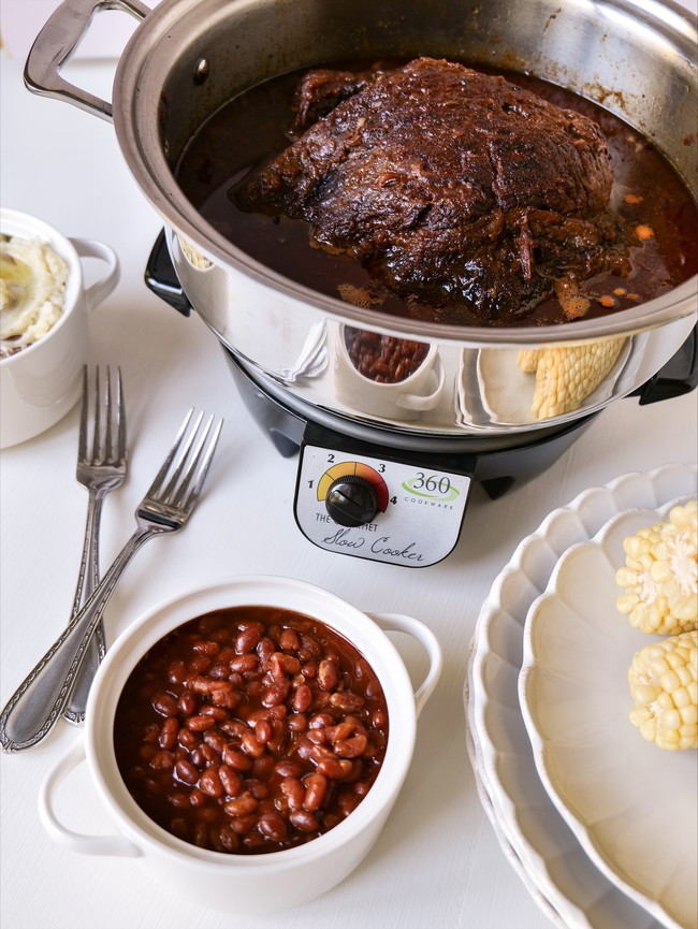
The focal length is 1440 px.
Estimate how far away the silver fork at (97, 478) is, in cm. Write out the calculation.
Opposite edges: (97, 365), (81, 722)
True span ≈ 16.1 cm
Span in the image = √((97 - 81)² + (722 - 365)²) = 357 px
Distance = focal length · true span / span in the image = 1440 · 16.1 / 357 = 64.9 cm
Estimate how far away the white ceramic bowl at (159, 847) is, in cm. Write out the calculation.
Opposite edges: (313, 585), (179, 896)
True span ≈ 12.2 cm
Span in the image = √((313 - 179)² + (896 - 585)²) = 339 px
Distance = focal length · true span / span in the image = 1440 · 12.2 / 339 = 51.8 cm
